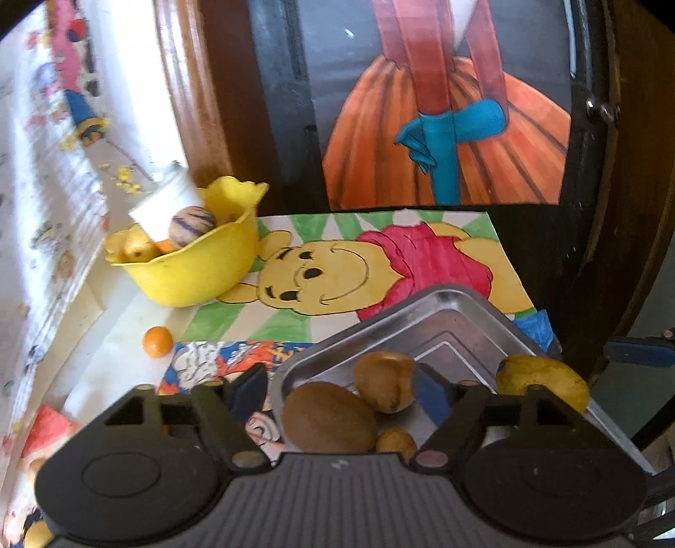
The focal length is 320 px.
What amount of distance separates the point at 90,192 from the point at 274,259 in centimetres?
26.7

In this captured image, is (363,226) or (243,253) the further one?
(363,226)

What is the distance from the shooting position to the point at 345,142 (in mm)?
603

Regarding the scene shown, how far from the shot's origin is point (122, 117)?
1.077 feet

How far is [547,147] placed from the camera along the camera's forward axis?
55.3 cm

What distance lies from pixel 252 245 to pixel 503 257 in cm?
31.2

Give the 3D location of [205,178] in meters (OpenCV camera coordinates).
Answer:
(-0.212, -0.179, 0.438)

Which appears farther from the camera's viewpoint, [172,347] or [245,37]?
[245,37]

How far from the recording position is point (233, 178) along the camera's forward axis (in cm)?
41.1

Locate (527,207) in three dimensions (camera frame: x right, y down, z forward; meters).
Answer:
(0.468, -0.213, 0.661)

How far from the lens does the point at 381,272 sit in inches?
14.27

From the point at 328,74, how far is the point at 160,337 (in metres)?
0.552

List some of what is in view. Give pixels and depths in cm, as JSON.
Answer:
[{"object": "brown oval kiwi", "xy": [330, 418], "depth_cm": 17.9}, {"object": "fruit-filled yellow plastic bowl", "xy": [189, 269], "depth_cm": 29.3}]

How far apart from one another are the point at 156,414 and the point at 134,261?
321mm

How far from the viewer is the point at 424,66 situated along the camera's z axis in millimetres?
483

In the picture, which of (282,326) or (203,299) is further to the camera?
(203,299)

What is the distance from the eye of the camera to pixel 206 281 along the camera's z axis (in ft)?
1.051

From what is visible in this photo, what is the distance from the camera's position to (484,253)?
1.194 feet
